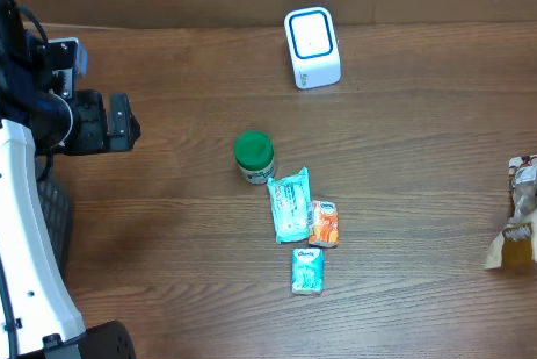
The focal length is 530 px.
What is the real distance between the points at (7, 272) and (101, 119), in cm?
23.5
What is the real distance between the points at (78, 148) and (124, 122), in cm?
5.7
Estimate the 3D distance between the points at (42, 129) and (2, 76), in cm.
10.1
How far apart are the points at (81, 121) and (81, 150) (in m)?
0.032
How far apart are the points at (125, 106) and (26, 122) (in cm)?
17.4
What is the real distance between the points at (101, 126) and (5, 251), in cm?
22.1
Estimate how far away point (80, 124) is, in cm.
57.6
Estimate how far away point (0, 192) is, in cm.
39.9
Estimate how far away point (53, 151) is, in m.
0.580
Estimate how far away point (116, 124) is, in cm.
60.0
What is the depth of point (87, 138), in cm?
58.0
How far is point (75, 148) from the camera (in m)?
0.580
